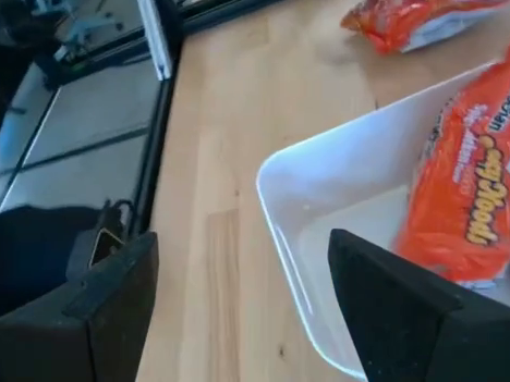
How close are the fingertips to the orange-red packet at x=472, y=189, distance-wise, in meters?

The orange-red packet at x=472, y=189 is 0.125 meters away.

